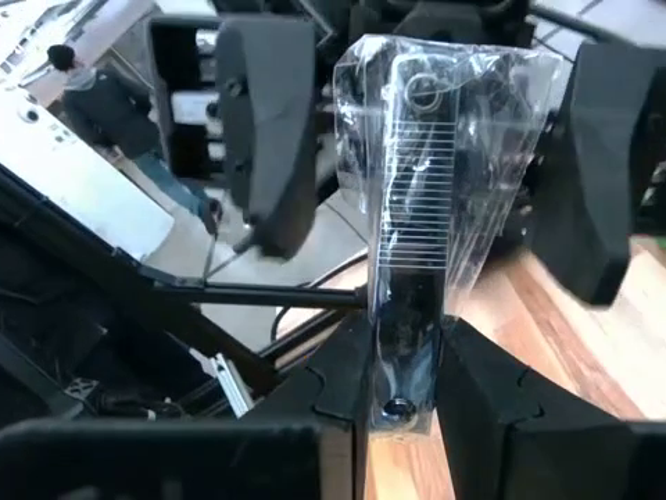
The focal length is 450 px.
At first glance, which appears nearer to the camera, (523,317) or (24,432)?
(24,432)

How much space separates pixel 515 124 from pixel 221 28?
9.1cm

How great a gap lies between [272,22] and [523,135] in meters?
0.08

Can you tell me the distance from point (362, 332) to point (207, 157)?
0.10 meters

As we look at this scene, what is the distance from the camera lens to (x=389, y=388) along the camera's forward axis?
9.5cm

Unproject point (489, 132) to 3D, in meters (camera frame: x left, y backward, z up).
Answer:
(-0.030, -0.083, 0.022)

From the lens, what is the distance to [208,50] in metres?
0.15

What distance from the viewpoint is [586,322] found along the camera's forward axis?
425 millimetres

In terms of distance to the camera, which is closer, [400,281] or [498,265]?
[400,281]

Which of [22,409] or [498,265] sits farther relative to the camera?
[22,409]

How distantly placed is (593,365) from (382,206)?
1.313ft

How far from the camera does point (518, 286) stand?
505mm

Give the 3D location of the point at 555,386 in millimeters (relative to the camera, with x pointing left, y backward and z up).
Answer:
(-34, -66, -21)

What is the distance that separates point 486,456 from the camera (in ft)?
0.22

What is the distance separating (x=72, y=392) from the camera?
0.69 metres

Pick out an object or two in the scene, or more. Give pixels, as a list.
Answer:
- clear-wrapped tube [428, 167]

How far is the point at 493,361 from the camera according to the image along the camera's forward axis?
7.5 centimetres

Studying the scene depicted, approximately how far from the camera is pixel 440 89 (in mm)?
81
